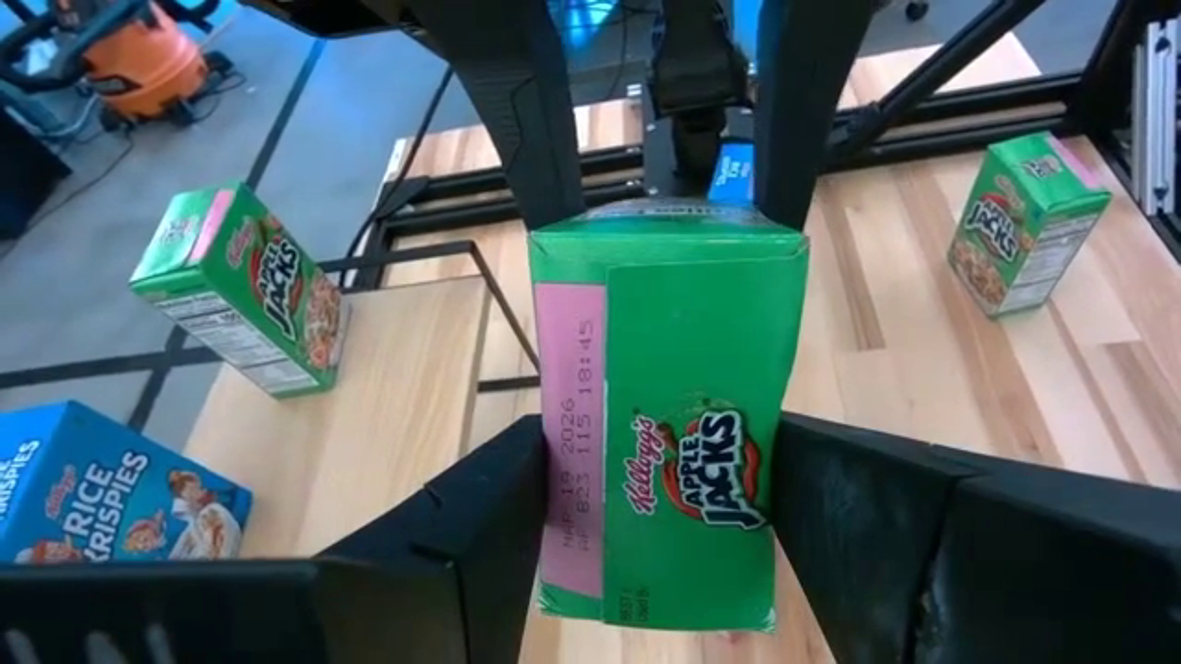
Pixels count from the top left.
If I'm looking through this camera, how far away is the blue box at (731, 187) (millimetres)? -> Approximately 459 mm
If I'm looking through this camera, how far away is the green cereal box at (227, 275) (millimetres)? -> Approximately 317 mm
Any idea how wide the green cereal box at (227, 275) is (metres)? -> Approximately 0.079 m
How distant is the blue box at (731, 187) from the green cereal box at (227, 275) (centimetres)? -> Approximately 34.3 cm
